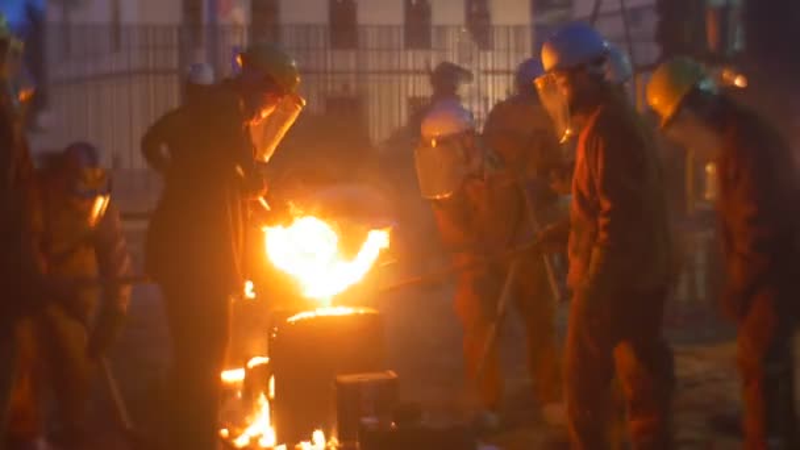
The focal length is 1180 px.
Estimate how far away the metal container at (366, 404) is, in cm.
562.1
